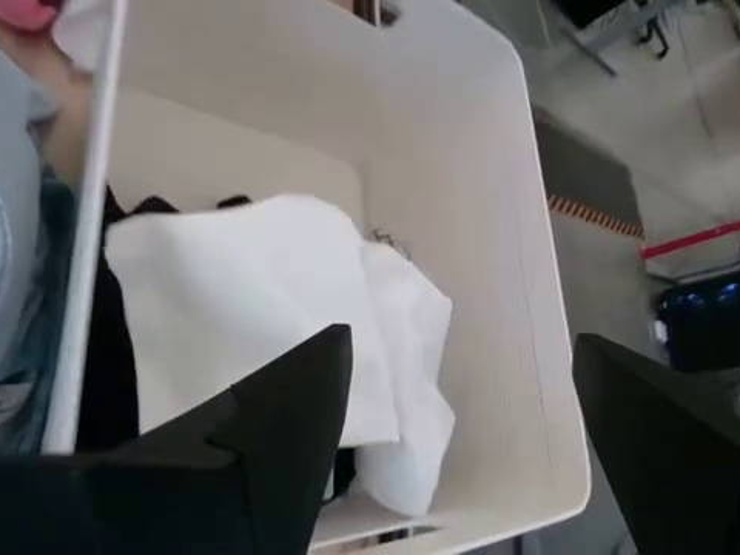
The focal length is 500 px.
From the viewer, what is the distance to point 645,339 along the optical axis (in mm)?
2434

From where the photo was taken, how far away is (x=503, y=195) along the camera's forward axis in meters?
0.408

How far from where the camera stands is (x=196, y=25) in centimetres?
37.0

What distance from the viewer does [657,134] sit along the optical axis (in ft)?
10.799

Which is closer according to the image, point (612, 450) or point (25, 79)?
point (612, 450)

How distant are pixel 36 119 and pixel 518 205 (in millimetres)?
348

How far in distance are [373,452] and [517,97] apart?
301 millimetres

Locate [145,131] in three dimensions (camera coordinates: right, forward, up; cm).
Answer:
(-18.0, 41.9, 11.8)

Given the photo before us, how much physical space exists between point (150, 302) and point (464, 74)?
0.323 meters

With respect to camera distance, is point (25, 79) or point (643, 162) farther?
point (643, 162)

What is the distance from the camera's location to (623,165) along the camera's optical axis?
281.3 centimetres

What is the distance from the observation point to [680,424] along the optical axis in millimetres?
67

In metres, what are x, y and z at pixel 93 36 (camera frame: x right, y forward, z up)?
(-0.217, 0.411, 0.191)

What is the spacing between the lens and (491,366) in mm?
394

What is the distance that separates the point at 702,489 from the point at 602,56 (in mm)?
3602

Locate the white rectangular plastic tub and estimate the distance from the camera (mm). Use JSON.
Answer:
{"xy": [477, 170], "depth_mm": 432}

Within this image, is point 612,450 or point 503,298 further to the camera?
point 503,298

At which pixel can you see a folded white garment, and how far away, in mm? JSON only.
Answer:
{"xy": [253, 293], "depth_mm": 251}

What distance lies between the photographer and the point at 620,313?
233.9 centimetres
